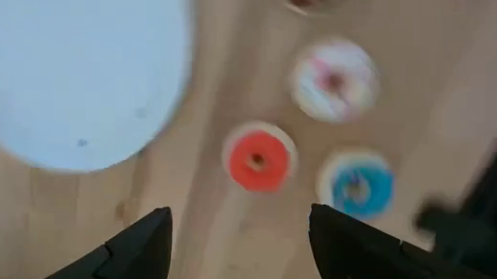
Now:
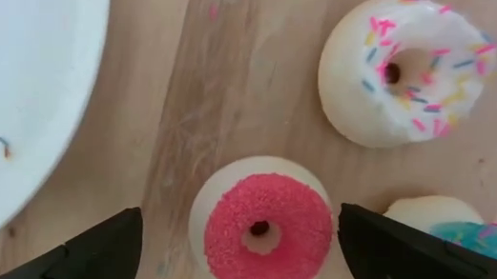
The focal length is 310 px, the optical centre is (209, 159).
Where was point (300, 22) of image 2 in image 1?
[280, 35]
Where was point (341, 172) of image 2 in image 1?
[305, 118]
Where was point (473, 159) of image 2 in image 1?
[391, 113]
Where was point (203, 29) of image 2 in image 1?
[228, 42]
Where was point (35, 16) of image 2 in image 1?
[150, 40]
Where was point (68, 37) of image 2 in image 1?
[164, 51]
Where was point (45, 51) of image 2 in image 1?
[154, 57]
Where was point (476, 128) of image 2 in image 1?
[393, 94]
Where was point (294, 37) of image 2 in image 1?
[277, 44]
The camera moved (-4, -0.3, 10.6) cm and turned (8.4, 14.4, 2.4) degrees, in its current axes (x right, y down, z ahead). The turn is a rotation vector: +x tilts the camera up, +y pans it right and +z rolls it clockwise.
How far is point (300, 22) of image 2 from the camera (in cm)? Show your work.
In image 1: (280, 35)
Lens distortion: small
With the camera's turn undone = (280, 35) rotated by (-8.4, -14.4, -2.4) degrees = (195, 86)
Parallax in x = 195 − 300 = -105 px
Pixels from centre = 195 − 209 = -14 px
Depth = (focal length × move right − pixels from centre × move ahead) / parallax = (310 × (-4) − (-14) × 10.6) / (-105) = (-1240 − (-148.4)) / (-105) = -1091.6 / (-105) = 10.4 cm
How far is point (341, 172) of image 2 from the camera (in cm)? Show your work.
In image 1: (305, 118)
Lens distortion: small
With the camera's turn undone = (305, 118) rotated by (-8.4, -14.4, -2.4) degrees = (223, 162)
Parallax in x = 223 − 341 = -118 px
Pixels from centre = 223 − 209 = 14 px
Depth = (focal length × move right − pixels from centre × move ahead) / parallax = (310 × (-4) − 14 × 10.6) / (-118) = (-1240 − 148.4) / (-118) = -1388.4 / (-118) = 11.8 cm
